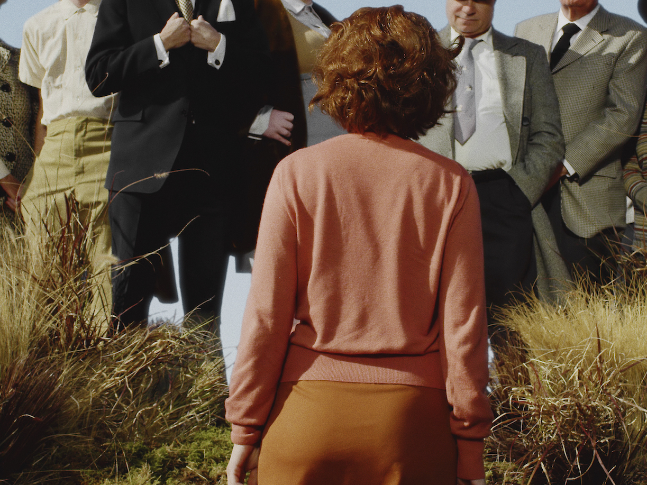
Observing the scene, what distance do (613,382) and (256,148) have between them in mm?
1824

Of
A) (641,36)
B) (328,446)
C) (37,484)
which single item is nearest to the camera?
(328,446)

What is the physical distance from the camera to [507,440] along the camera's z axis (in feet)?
15.8

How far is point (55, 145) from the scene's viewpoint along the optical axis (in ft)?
18.0

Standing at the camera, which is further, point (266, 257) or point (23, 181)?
point (23, 181)

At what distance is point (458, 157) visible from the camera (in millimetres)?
5500

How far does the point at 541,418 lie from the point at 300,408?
2.29 m

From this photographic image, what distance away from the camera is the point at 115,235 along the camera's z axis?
17.2ft

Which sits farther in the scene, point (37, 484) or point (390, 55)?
point (37, 484)

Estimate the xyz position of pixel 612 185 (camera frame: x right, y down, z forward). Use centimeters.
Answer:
(137, -27, 569)

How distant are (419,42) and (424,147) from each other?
0.74 ft

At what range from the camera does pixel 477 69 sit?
5.64 m

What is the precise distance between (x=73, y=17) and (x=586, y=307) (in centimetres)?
264

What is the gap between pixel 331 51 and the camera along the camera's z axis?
2.63 metres

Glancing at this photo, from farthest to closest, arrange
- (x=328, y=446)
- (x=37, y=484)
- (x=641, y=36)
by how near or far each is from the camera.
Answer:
(x=641, y=36), (x=37, y=484), (x=328, y=446)

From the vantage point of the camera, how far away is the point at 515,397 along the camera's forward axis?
4.87 meters

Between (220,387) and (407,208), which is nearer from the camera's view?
(407,208)

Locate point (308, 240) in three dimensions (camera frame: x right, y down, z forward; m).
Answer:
(-0.03, 0.00, 2.58)

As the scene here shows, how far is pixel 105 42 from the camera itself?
5.17 meters

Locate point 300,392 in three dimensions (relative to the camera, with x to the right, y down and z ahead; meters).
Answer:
(-0.05, 0.32, 2.57)

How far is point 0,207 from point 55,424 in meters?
1.41

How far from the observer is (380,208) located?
2.56m

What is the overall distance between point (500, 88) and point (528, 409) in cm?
158
